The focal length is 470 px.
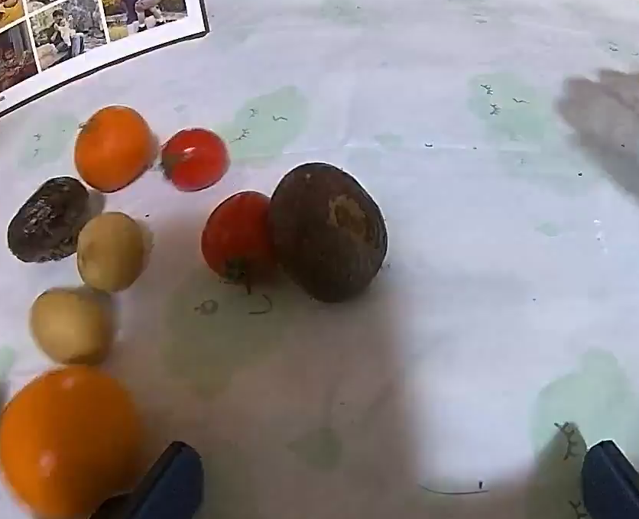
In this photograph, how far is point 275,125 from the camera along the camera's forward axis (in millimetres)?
224

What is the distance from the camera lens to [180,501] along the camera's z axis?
9.5 centimetres

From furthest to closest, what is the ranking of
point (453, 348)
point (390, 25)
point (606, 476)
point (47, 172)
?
1. point (390, 25)
2. point (47, 172)
3. point (453, 348)
4. point (606, 476)

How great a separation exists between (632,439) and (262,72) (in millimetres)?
265

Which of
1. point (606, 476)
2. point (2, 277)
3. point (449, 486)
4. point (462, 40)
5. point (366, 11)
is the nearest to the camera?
point (606, 476)

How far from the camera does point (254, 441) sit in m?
0.117

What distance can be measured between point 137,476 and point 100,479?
0.014m

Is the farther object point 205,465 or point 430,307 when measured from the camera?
point 430,307

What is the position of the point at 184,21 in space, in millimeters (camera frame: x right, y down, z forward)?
(-115, -196, 340)

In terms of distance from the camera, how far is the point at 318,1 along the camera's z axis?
0.369 m

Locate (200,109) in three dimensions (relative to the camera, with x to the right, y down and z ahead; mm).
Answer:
(-68, -84, 249)

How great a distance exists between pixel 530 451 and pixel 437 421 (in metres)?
0.026

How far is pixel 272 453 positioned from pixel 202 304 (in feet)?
0.189

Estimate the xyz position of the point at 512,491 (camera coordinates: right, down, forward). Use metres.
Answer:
(0.046, 0.056, 0.097)

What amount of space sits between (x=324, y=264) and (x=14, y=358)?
0.403 ft

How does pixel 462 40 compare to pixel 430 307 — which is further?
pixel 462 40

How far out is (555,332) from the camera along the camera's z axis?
0.126 m

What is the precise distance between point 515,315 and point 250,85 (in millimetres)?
202

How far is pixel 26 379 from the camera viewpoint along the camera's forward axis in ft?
0.458

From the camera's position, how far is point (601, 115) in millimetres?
209

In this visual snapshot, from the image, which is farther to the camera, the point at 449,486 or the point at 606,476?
the point at 449,486

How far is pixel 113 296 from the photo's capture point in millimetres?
160

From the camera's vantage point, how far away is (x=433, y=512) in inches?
3.84
